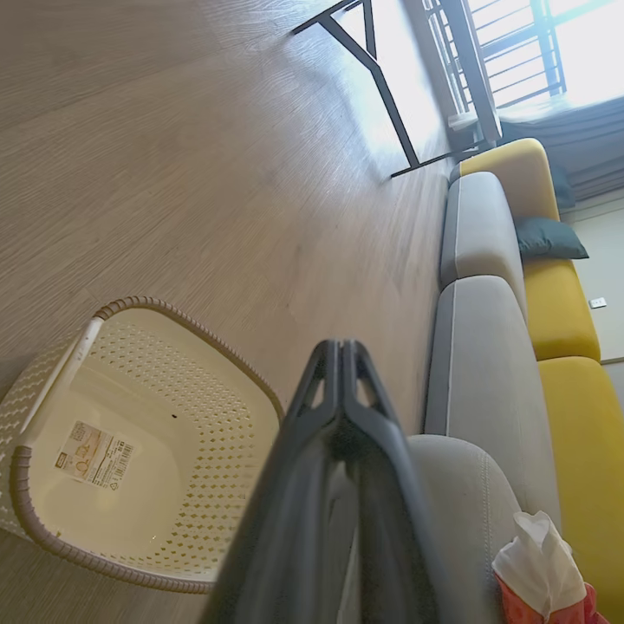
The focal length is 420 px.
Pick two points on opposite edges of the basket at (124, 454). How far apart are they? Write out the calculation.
Real size ≈ 22.7 cm
Opposite edges: (71, 562), (191, 320)
Size in the image = √((191 - 71)² + (562 - 320)²) = 270 px
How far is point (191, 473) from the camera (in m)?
0.568
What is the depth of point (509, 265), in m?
2.031
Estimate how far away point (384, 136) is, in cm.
185.3
